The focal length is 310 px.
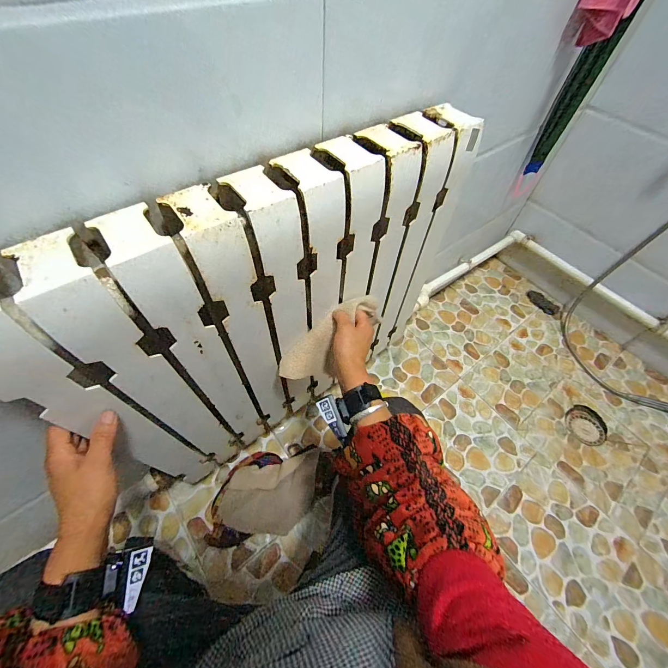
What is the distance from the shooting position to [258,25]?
29.4 centimetres

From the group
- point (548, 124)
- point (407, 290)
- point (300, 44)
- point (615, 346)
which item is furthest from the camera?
point (615, 346)

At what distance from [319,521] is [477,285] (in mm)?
1012

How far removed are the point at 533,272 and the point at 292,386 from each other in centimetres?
108.8

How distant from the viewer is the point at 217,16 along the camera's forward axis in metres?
0.271

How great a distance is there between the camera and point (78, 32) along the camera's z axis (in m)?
0.232

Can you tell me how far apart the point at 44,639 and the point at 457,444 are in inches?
34.96

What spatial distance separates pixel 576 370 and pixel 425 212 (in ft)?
2.966

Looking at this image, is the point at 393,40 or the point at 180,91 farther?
the point at 393,40

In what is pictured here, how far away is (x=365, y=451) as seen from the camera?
409 millimetres

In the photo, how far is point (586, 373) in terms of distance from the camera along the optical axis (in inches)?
41.09

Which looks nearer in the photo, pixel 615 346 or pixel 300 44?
pixel 300 44

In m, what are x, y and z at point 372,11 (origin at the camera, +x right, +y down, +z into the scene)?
(0.045, -0.373, 0.357)

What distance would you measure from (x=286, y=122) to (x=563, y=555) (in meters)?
1.111

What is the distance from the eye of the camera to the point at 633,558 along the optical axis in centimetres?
78.1

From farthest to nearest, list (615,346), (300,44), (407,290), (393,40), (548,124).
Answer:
(615,346) > (548,124) > (407,290) > (393,40) > (300,44)

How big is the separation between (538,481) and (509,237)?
843mm

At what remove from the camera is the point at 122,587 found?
1.108 feet

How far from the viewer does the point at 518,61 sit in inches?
21.78

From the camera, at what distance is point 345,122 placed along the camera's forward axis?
436 millimetres

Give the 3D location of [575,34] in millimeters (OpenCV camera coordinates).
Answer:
(471, -586, 605)

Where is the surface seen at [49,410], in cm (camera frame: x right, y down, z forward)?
(-29.9, 8.0, 32.5)
